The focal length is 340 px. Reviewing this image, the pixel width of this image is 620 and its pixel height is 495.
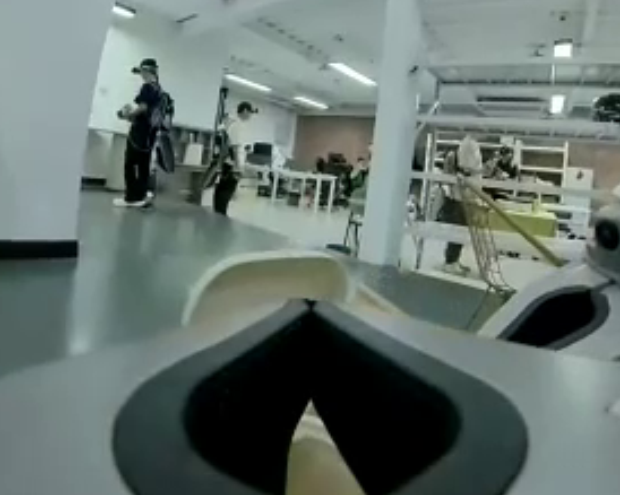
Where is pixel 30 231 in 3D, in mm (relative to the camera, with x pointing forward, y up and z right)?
(1476, -8, -1401)

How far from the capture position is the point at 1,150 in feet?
4.049

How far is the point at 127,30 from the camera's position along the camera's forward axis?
3363 millimetres

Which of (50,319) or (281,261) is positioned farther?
(50,319)

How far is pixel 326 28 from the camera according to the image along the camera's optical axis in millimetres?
3755

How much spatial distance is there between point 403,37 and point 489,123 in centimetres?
88.1

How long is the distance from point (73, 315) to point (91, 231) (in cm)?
120.1

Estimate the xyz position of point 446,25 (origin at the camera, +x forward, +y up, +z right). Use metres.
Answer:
(3.192, 2.454, 1.628)

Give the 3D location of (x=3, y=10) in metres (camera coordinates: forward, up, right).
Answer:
(0.970, 0.955, -1.430)

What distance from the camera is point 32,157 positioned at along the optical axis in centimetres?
136.2

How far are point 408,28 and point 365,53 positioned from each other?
268.8 centimetres

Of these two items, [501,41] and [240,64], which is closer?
[501,41]

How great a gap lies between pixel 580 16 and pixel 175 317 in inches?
166.48

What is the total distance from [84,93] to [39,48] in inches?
12.89

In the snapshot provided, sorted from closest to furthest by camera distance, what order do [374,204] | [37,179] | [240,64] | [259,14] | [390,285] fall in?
[37,179], [390,285], [374,204], [259,14], [240,64]

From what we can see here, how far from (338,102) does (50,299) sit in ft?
18.644

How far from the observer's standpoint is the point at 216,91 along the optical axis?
15.520ft

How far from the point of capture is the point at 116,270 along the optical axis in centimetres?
170.5

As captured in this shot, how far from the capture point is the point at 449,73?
8.299 feet

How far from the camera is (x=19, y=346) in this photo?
0.935m

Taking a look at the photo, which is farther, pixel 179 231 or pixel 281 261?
pixel 179 231

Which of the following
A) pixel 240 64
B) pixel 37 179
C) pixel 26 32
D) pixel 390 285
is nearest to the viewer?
pixel 26 32

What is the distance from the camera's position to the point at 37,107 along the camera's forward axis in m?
1.289
